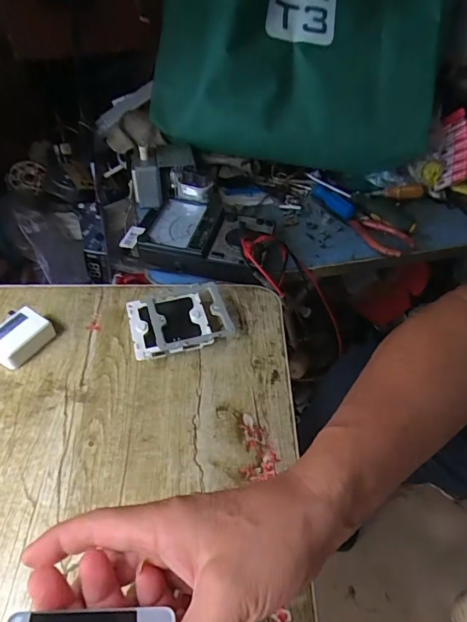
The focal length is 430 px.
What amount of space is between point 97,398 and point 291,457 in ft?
0.665

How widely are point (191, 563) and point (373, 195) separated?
628mm

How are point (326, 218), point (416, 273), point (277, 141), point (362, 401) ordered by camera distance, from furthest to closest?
point (416, 273), point (277, 141), point (326, 218), point (362, 401)

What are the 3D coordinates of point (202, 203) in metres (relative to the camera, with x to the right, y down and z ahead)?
(-0.046, -0.157, 0.617)

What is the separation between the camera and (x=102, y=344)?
0.483 metres

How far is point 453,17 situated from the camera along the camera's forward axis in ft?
2.431

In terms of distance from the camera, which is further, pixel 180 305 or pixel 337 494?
pixel 180 305

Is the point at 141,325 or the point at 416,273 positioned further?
the point at 416,273

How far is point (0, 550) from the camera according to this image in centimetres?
34.5

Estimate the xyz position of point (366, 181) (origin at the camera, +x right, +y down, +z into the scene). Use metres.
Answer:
(0.222, -0.216, 0.712)

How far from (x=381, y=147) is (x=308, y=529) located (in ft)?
2.747

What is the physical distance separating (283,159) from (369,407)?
24.92 inches

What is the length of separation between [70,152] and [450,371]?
2.736 feet

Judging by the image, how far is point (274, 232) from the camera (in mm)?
618

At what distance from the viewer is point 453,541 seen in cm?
76.7

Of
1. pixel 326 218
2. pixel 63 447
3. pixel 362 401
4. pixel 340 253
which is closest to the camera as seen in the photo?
pixel 362 401

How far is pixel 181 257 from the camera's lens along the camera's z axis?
1.786ft

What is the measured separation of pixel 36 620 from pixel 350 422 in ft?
0.676

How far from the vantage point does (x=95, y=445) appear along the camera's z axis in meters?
0.403

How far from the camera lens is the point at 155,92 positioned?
66.8 centimetres

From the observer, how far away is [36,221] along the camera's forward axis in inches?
30.15

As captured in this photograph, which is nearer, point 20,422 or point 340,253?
point 20,422

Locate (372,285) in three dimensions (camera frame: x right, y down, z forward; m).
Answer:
(0.305, -0.056, 0.936)
